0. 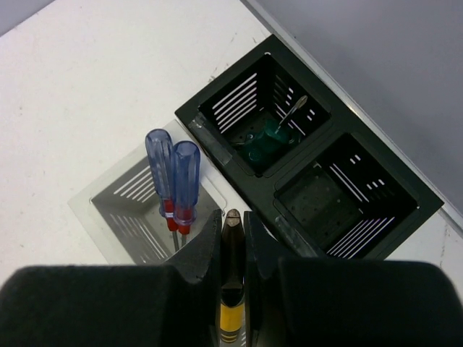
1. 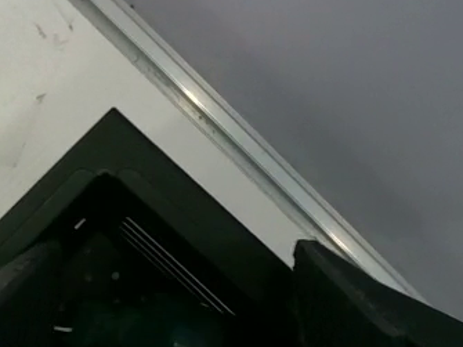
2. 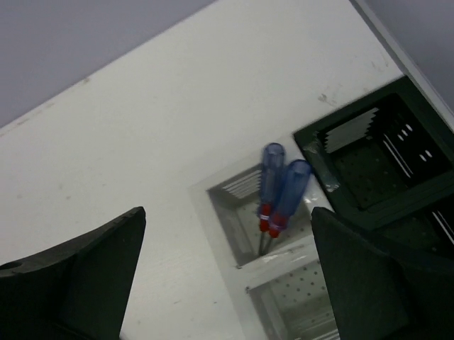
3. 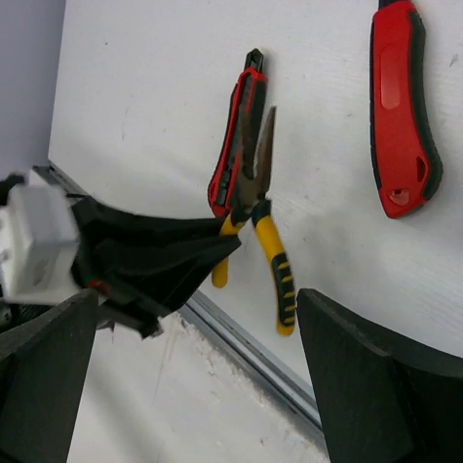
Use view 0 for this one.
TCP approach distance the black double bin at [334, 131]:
3.4 inches
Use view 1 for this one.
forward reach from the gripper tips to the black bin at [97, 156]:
0.8 inches
